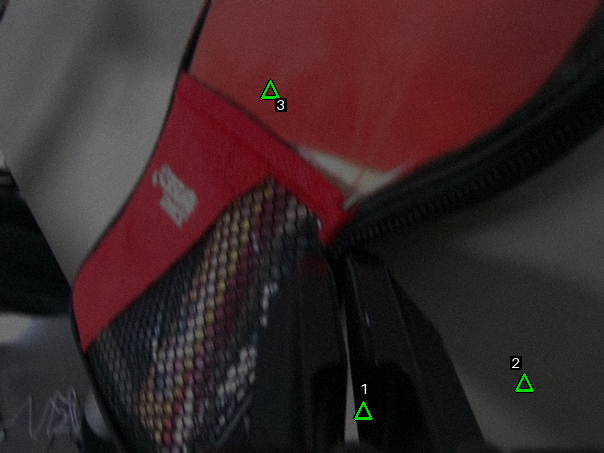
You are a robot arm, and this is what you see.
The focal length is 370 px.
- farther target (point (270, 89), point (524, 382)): point (270, 89)
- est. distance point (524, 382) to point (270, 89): 11 cm
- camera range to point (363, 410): 7 cm
